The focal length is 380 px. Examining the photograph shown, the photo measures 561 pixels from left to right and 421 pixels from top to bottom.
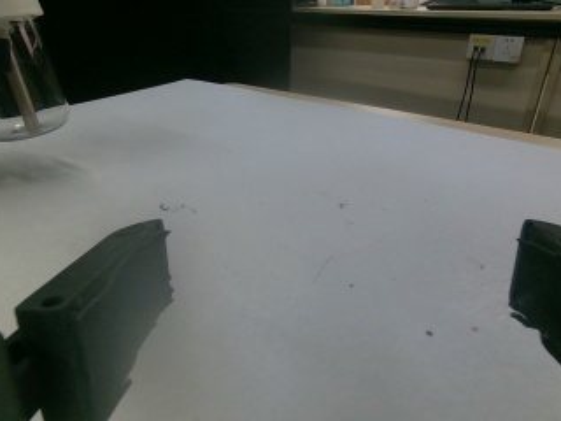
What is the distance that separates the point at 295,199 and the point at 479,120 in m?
1.36

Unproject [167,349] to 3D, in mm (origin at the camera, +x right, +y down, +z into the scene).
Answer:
(-51, 63, 176)

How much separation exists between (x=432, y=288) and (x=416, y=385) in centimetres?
6.2

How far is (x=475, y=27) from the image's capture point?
125.5 centimetres

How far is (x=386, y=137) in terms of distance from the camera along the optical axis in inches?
15.72

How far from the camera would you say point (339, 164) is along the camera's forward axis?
0.35m

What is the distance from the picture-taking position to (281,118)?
18.47 inches

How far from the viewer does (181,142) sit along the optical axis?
0.41 m

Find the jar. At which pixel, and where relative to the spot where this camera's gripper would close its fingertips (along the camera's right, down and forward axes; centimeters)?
(9, 92), offset (-21.5, -9.4, 18.1)

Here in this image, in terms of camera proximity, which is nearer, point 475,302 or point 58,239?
point 475,302

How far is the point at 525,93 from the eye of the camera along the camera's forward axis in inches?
49.84

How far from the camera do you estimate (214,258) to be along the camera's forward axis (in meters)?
0.23

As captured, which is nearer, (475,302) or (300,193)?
(475,302)

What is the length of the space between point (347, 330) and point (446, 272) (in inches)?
2.83

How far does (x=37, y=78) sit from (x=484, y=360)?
1.151ft

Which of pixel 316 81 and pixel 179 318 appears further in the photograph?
pixel 316 81

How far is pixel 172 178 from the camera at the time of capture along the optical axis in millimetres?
335

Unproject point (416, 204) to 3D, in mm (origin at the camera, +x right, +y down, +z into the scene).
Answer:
(101, -5, 277)
